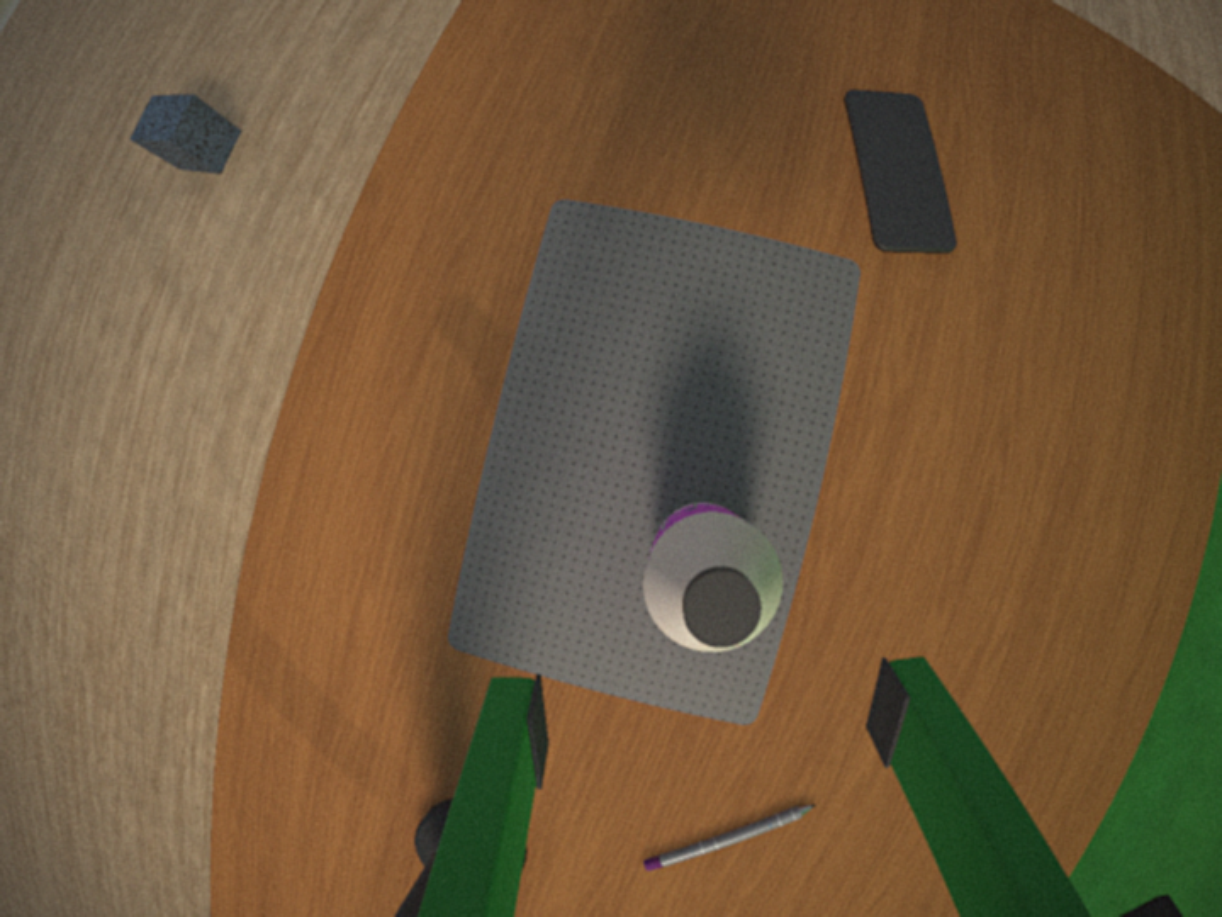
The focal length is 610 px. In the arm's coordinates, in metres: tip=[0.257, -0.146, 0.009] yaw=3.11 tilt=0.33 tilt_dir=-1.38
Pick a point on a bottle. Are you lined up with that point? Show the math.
Bottle: pixel (715, 591)
Spot straight below the gripper: (698, 604)
Gap right in the image ~ 0.007 m
Gap up in the image ~ 0.004 m
Image right, in the arm's axes = (cos(yaw), sin(yaw)) = (cos(3.11), sin(3.11)) = (-1.000, 0.032)
Image up, in the arm's axes = (-sin(yaw), cos(yaw)) = (-0.032, -1.000)
Move = gap right * image right + gap up * image up = 0.007 * (-1.000, 0.032) + 0.004 * (-0.032, -1.000) = (-0.007, -0.004) m
Target = tip + move = (0.257, -0.146) + (-0.007, -0.004) = (0.250, -0.150) m
Length of the move = sqrt((-0.007)**2 + (-0.004)**2) = 0.008 m
Lined up (within 0.02 m)? 0.008 < 0.02, so yes
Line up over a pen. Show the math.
Pen: pixel (727, 838)
Spot straight below the gripper: (698, 604)
Gap right in the image ~ 0.031 m
Gap up in the image ~ -0.222 m
Image right, in the arm's axes = (cos(yaw), sin(yaw)) = (cos(3.11), sin(3.11)) = (-1.000, 0.032)
Image up, in the arm's axes = (-sin(yaw), cos(yaw)) = (-0.032, -1.000)
Move = gap right * image right + gap up * image up = 0.031 * (-1.000, 0.032) + (-0.222) * (-0.032, -1.000) = (-0.024, 0.223) m
Target = tip + move = (0.257, -0.146) + (-0.024, 0.223) = (0.233, 0.077) m
Length of the move = sqrt((-0.024)**2 + 0.223**2) = 0.224 m
Lined up already (within 0.02 m)? 0.224 >= 0.02, so no
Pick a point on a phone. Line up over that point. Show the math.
Phone: pixel (900, 174)
Spot straight below the gripper: (698, 604)
Gap right in the image ~ 0.172 m
Gap up in the image ~ 0.270 m
Image right, in the arm's axes = (cos(yaw), sin(yaw)) = (cos(3.11), sin(3.11)) = (-1.000, 0.032)
Image up, in the arm's axes = (-sin(yaw), cos(yaw)) = (-0.032, -1.000)
Move = gap right * image right + gap up * image up = 0.172 * (-1.000, 0.032) + 0.270 * (-0.032, -1.000) = (-0.181, -0.264) m
Target = tip + move = (0.257, -0.146) + (-0.181, -0.264) = (0.076, -0.410) m
Length of the move = sqrt((-0.181)**2 + (-0.264)**2) = 0.320 m
Lined up already (within 0.02 m)? 0.320 >= 0.02, so no
